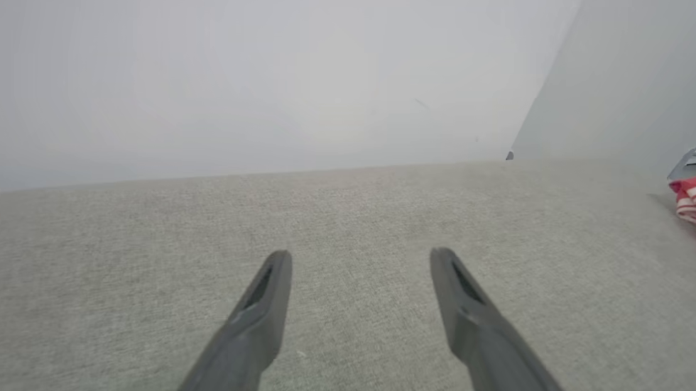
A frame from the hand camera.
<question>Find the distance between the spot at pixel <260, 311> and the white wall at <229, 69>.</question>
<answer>0.378 meters</answer>
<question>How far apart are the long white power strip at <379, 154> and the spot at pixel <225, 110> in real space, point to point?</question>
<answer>no long white power strip visible</answer>
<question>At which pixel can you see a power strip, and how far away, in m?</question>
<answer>not in view</answer>
